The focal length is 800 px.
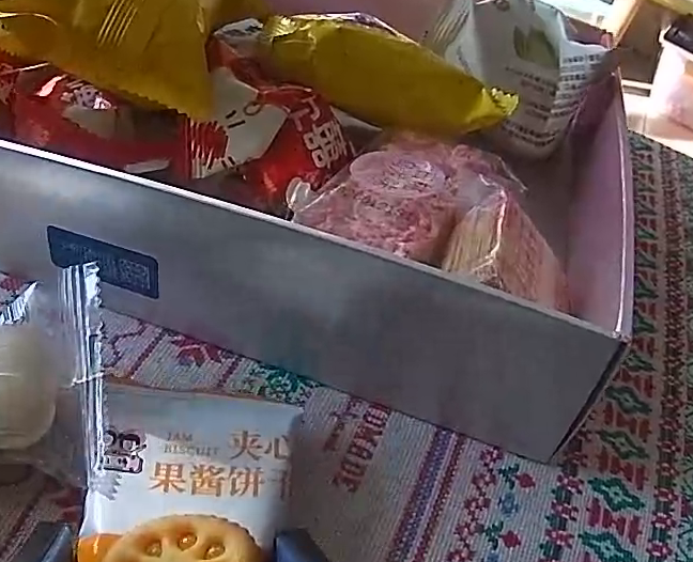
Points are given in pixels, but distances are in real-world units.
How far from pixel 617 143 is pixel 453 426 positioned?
10.9 centimetres

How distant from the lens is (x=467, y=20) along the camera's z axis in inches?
10.46

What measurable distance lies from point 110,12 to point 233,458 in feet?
0.441

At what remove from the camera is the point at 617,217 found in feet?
0.694

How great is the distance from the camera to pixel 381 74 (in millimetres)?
247

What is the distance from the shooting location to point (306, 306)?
185 mm

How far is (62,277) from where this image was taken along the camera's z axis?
0.196 metres

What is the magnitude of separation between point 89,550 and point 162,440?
0.028 meters

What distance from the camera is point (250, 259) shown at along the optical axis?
181 millimetres

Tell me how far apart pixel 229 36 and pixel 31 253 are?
0.306 ft

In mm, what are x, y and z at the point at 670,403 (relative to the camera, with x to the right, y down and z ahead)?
(99, 34, 224)

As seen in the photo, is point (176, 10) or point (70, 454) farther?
point (176, 10)

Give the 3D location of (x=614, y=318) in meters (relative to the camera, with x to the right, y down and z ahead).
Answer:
(0.062, 0.007, 0.176)

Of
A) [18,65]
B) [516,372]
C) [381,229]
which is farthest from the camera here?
[18,65]

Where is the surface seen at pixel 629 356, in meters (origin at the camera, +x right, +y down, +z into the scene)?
(0.089, 0.021, 0.236)

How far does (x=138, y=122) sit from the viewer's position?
22.4 cm

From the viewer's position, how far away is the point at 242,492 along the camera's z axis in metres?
0.144

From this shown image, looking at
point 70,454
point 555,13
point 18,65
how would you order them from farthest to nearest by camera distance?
point 555,13
point 18,65
point 70,454

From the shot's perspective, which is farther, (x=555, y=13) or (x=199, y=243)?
(x=555, y=13)

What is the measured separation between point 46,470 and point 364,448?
0.075 m

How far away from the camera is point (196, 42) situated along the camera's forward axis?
21.6 cm

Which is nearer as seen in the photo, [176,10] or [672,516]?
[672,516]

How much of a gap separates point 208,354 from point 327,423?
0.036 meters
